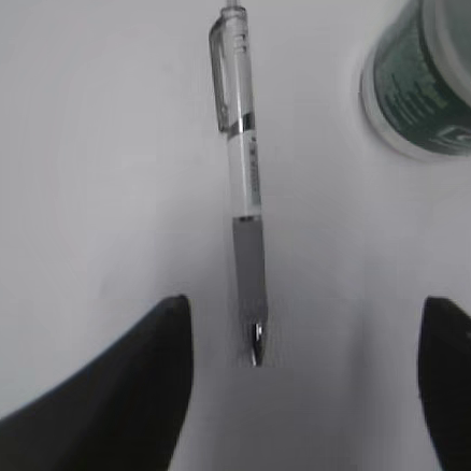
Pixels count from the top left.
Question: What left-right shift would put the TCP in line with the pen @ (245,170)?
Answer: 2.2 centimeters to the left

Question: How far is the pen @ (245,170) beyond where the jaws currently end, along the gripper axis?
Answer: Roughly 9.2 centimeters

